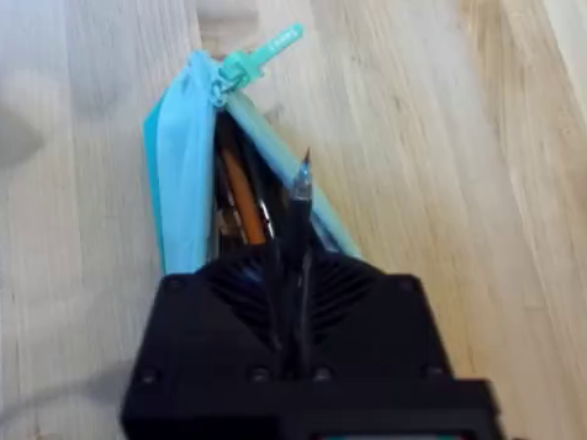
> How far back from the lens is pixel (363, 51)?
Its depth is about 36.0 cm.
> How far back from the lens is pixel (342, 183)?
Its depth is about 32.8 cm.
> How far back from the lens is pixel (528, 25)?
Its depth is about 40.9 cm.
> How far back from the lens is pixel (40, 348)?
Its depth is about 25.9 cm.
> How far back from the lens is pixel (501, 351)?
Its depth is about 32.5 cm.
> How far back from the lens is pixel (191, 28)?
Its depth is about 33.0 cm.
